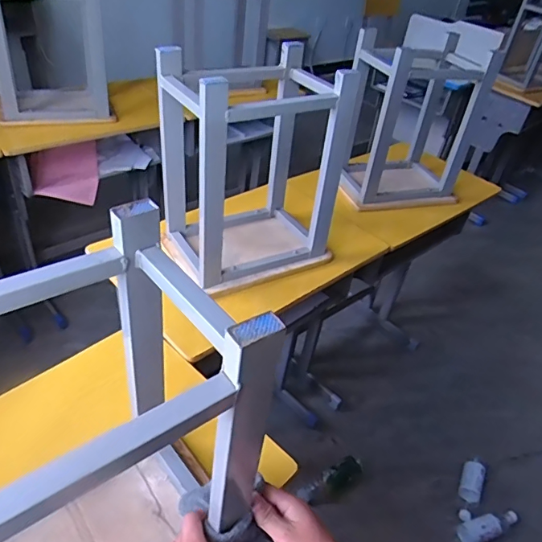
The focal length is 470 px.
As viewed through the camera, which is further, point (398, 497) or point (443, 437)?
point (443, 437)

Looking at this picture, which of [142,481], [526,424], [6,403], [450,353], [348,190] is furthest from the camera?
[450,353]

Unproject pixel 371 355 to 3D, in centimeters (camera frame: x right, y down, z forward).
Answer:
(40.6, 34.1, 190.9)

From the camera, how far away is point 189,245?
100.4 centimetres

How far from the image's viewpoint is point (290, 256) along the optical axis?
39.92 inches

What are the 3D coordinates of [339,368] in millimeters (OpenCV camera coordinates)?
(274, 389, 1875)

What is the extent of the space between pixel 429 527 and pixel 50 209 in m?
1.708

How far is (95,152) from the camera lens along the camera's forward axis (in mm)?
1642

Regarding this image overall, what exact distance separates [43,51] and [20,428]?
90.83 inches

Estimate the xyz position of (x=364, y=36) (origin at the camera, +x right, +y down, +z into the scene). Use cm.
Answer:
(23.8, -59.5, 119.5)

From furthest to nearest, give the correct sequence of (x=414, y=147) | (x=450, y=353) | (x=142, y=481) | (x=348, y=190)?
1. (x=450, y=353)
2. (x=414, y=147)
3. (x=348, y=190)
4. (x=142, y=481)

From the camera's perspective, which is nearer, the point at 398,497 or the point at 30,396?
the point at 30,396

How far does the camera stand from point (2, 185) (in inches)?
61.23

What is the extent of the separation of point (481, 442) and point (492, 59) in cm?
121.9

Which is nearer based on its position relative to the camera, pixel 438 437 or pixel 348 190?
pixel 348 190

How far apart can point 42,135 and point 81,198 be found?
22.2cm

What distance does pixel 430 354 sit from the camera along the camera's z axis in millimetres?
1922

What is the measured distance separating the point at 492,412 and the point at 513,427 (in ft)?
0.276

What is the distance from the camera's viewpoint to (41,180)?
1516 mm

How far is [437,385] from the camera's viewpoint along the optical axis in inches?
73.21

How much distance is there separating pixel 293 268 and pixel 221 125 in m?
0.381

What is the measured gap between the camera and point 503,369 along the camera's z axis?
6.374 feet

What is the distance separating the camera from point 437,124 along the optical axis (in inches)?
100.35
